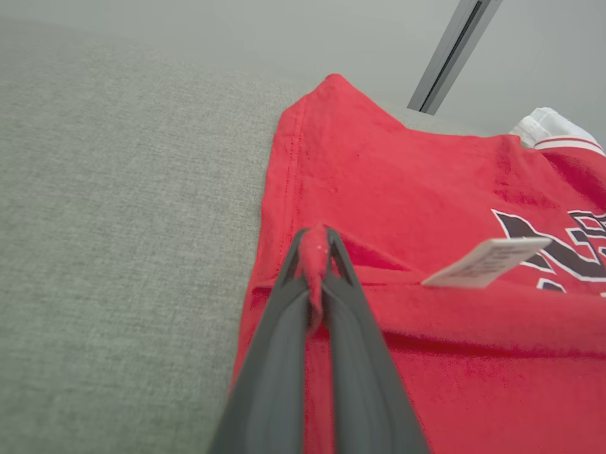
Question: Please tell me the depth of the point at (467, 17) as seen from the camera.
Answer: 0.498 m.

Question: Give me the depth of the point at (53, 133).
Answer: 0.164 m.

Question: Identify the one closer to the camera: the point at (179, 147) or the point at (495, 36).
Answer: The point at (179, 147).

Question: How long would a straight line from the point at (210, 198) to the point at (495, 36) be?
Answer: 0.623 m.

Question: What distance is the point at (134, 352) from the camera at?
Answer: 0.105 m.

